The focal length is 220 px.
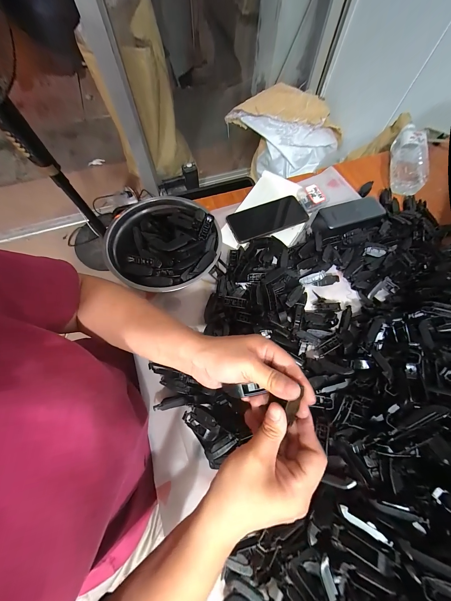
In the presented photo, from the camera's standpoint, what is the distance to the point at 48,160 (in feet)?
2.266

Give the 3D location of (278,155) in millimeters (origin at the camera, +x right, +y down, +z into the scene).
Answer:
(236, -644, 960)

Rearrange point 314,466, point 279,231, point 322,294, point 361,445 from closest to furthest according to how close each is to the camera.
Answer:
point 314,466
point 361,445
point 322,294
point 279,231

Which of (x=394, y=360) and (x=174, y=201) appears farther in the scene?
(x=174, y=201)

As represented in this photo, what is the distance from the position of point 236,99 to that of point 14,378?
1.535 metres

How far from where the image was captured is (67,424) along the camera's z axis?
0.598ft

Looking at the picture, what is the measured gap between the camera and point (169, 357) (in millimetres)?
243

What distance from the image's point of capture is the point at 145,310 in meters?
0.262

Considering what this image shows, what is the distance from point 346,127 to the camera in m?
1.066

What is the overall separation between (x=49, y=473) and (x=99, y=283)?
0.196 m

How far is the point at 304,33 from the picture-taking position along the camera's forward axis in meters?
0.873

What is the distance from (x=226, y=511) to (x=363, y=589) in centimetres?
18.3

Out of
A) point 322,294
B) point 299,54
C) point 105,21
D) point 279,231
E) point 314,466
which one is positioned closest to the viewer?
point 314,466

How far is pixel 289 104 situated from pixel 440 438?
1.133 m

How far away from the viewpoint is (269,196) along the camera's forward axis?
1.589 feet

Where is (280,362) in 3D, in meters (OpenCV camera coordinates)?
(0.055, 0.063, 0.219)

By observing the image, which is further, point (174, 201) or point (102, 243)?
point (102, 243)

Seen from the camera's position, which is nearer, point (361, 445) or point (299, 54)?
point (361, 445)

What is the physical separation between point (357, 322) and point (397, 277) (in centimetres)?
13.2

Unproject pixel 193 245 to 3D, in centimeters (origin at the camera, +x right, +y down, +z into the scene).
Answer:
(-5.4, -9.5, 37.3)

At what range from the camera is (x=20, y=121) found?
61.2 cm

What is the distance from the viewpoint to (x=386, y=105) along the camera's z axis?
3.179 feet

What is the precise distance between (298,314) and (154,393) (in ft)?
0.879
